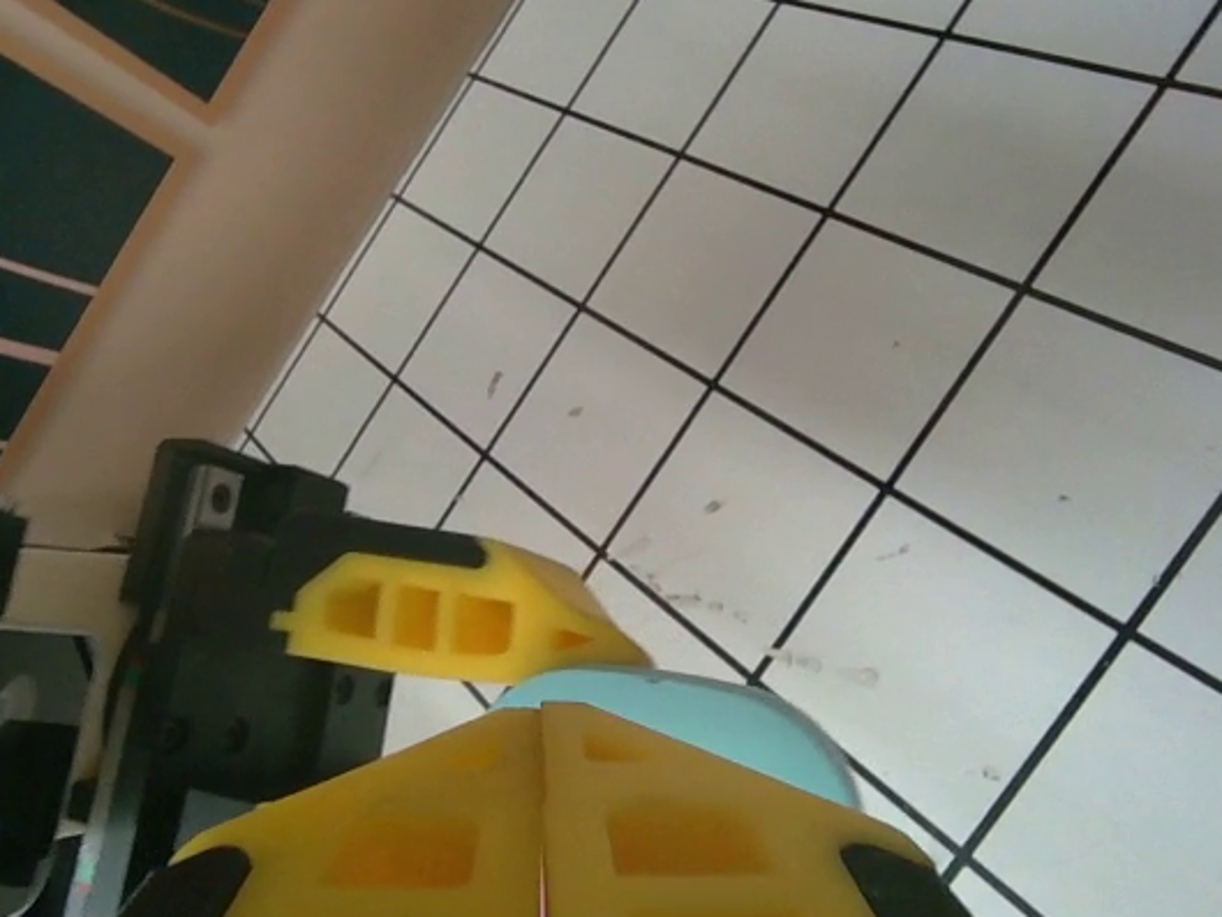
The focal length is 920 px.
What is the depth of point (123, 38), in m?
0.57
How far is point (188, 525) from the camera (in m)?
0.18
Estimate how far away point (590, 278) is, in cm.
51.9
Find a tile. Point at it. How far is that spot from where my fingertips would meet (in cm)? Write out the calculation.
Where the fingertips would meet: at (544, 752), depth ≈ 9.3 cm
Tile: at (1086, 446), depth ≈ 34.7 cm
Forward = object depth - fingertip depth = 34.7 - 9.3 = 25.4 cm
Right of the fingertips ≈ 21.4 cm
Down from the fingertips ≈ -2.3 cm
Straight-line distance = √(forward² + right² + down²) = √(25.4² + 21.4² + (-2.3)²) = 33.3 cm
